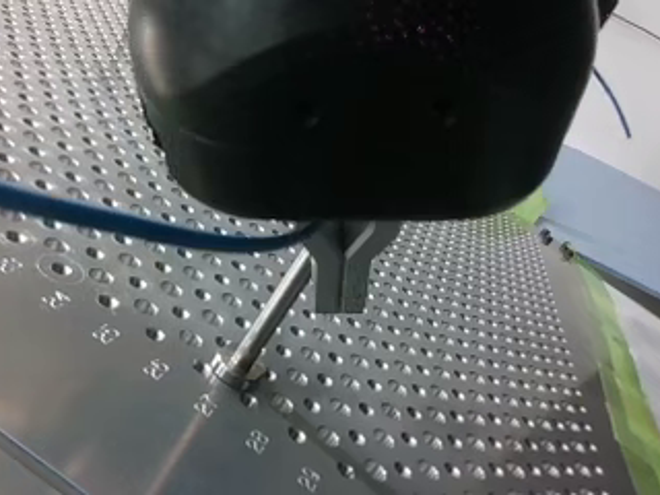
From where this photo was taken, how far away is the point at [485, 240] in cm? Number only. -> 59.8
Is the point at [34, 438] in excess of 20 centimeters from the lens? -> No
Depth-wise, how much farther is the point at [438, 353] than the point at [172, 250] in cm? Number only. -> 6.5
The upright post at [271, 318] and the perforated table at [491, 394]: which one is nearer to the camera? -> upright post
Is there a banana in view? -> No, there is no banana in view.
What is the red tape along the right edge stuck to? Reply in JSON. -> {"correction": "the tape is green, not red", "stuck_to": "the edge of the perforated metal surface"}
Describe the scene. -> A dark, rounded gripper body with small grey jaws hangs over a metal surface covered in rows of holes. A slim metal post stands on the surface near some printed numbers, and a blue cable crosses in front. Green tape runs along the right edge of the surface.
